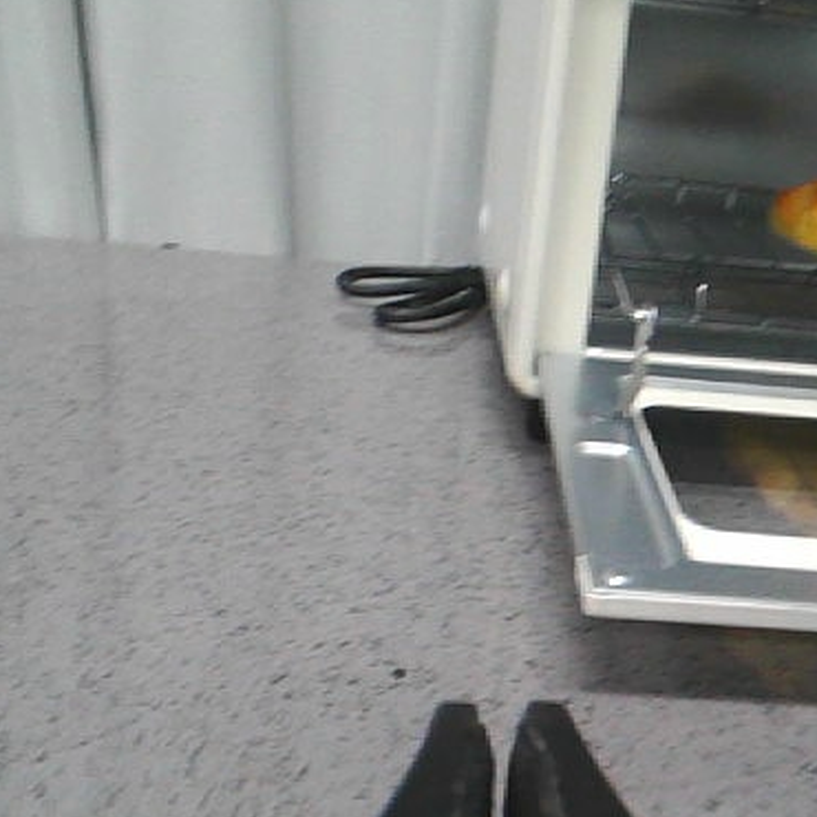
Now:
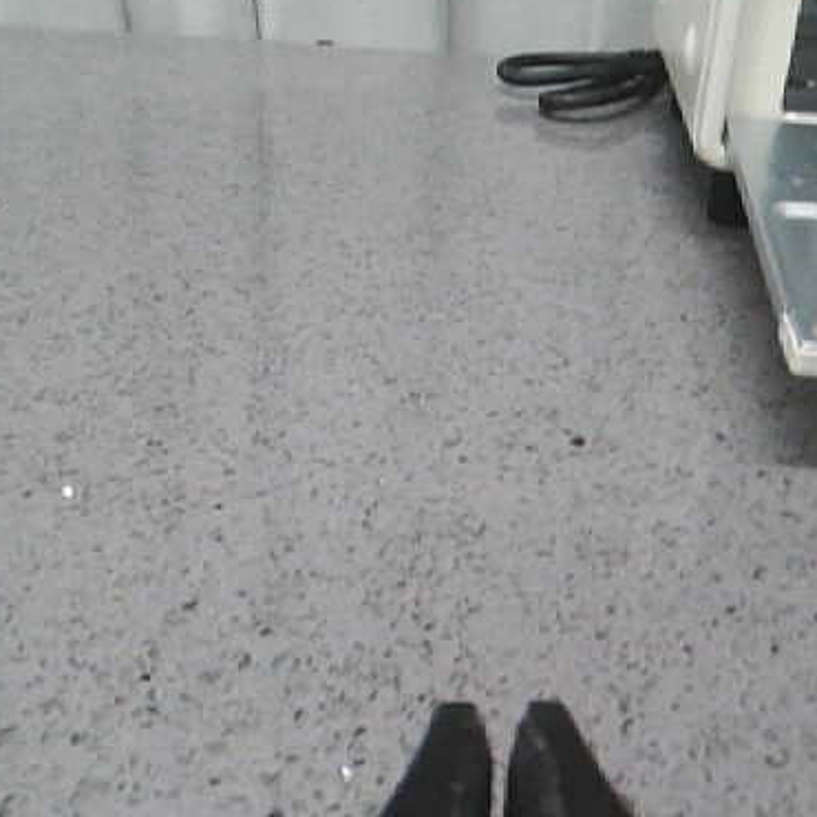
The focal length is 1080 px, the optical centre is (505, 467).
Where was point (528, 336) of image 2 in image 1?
[356, 561]
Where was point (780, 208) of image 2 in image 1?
[581, 447]
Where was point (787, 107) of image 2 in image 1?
[589, 342]
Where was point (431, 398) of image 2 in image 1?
[260, 631]
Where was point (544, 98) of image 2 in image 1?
[380, 309]
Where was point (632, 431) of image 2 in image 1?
[450, 661]
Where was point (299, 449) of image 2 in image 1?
[125, 691]
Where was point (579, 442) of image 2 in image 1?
[399, 674]
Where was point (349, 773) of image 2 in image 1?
out of view
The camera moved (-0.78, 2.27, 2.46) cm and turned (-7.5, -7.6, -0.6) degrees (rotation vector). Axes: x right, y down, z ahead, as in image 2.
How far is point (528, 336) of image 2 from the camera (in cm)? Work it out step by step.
Match in image 1: (356, 561)
Lens distortion: small
Without the rotation = (356, 561) rotated by (7.5, 7.6, 0.6) degrees = (500, 418)
Shift in y = 418 − 336 = 82 px
Pixels from centre = 418 − 467 = -49 px
Depth = (focal length × move down − pixels from centre × move ahead) ÷ shift = (1080 × 2.27 − (-49) × 2.46) ÷ 82 = (2451.6 − (-120.54)) ÷ 82 = 2572.14 ÷ 82 = 31.4 cm
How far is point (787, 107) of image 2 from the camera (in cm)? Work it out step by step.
Match in image 1: (589, 342)
Lens distortion: small
Without the rotation = (589, 342) rotated by (7.5, 7.6, 0.6) degrees = (742, 193)
Shift in y = 193 − 107 = 86 px
Pixels from centre = 193 − 467 = -274 px
Depth = (focal length × move down − pixels from centre × move ahead) ÷ shift = (1080 × 2.27 − (-274) × 2.46) ÷ 86 = (2451.6 − (-674.04)) ÷ 86 = 3125.64 ÷ 86 = 36.3 cm
